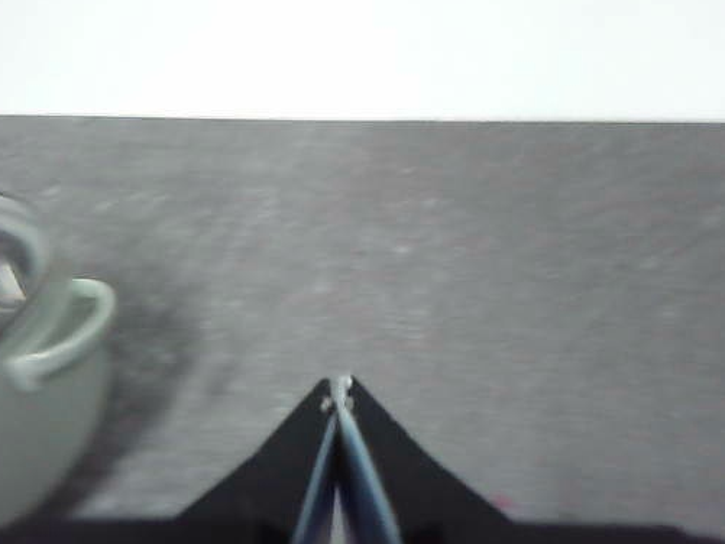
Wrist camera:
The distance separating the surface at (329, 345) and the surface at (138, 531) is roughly forty-five centimetres.
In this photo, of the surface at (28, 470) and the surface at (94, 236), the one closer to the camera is the surface at (28, 470).
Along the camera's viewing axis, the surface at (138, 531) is six centimetres out.
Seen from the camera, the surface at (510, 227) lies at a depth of sixty-one centimetres.
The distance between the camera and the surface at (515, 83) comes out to seventy-six centimetres.
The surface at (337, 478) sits twelve centimetres from the camera.
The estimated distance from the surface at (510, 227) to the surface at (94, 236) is forty centimetres.
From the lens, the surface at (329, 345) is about fifty centimetres away.
